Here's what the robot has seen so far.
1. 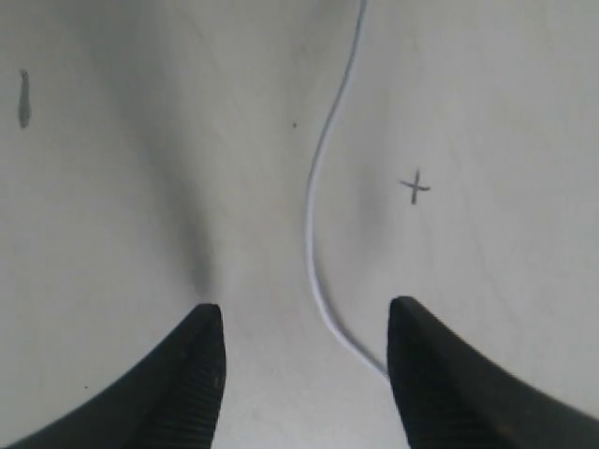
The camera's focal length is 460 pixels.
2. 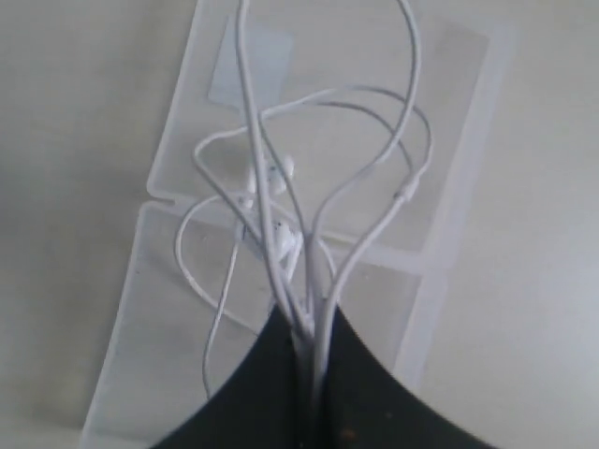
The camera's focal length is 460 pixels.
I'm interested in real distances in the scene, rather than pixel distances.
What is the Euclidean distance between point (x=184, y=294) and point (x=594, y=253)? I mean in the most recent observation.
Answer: It comes to 16.9 cm.
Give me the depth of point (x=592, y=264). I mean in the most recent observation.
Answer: Maybe 19.6 cm.
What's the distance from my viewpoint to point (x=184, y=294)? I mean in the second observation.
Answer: I'd estimate 17.3 cm.
